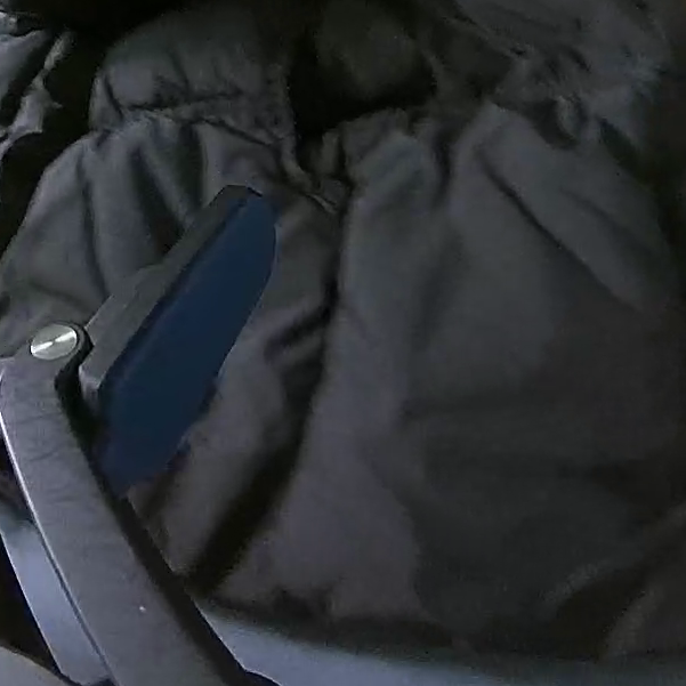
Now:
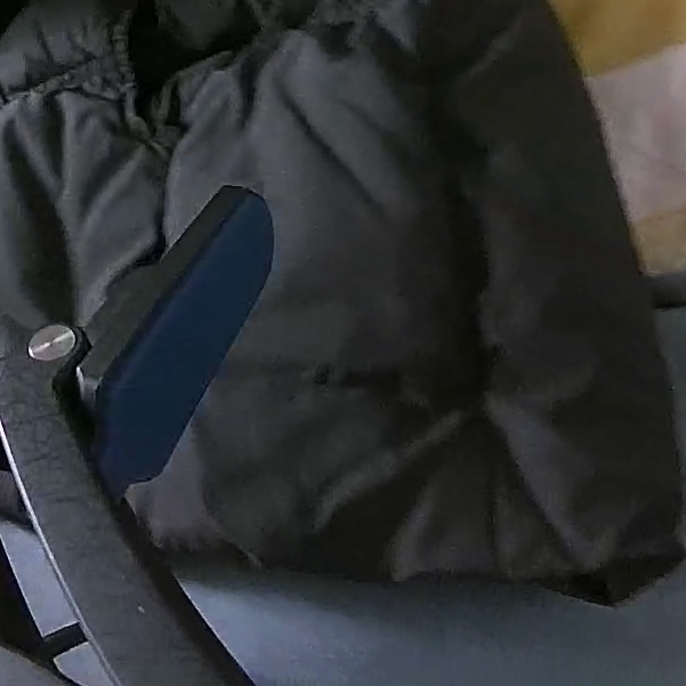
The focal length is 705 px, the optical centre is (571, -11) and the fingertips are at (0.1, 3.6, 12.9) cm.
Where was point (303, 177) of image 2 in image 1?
[525, 264]
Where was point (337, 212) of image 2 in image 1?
[569, 305]
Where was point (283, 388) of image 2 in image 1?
[519, 480]
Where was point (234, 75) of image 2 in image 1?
[426, 144]
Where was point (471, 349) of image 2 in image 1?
out of view
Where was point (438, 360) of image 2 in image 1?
[677, 455]
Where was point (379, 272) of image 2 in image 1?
[620, 369]
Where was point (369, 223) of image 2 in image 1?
[608, 320]
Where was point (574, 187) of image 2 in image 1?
out of view
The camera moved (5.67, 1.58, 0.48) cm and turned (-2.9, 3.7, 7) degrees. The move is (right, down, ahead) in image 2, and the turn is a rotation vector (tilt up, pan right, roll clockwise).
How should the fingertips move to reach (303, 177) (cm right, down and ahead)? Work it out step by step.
Match in image 1: (525, 264)
Lens distortion: too large to triangulate
Depth ≈ 17.0 cm
Right of the camera ≈ -7.0 cm
Down from the camera ≈ 4.9 cm
Offset = (right, down, depth) - fingertips = (-7.0, 4.9, 17.0) - (0.1, 3.6, 12.9) = (-7.1, 1.3, 4.1) cm
Would closing now pinch that exact spot? no
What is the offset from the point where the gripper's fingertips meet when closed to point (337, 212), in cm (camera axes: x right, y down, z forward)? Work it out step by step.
Match in image 1: (569, 305)
Lens distortion: too large to triangulate
Depth ≈ 16.0 cm
Right of the camera ≈ -5.8 cm
Down from the camera ≈ 5.5 cm
Offset = (right, down, depth) - fingertips = (-5.8, 5.5, 16.0) - (0.1, 3.6, 12.9) = (-5.9, 1.9, 3.1) cm
Would closing now pinch that exact spot? no
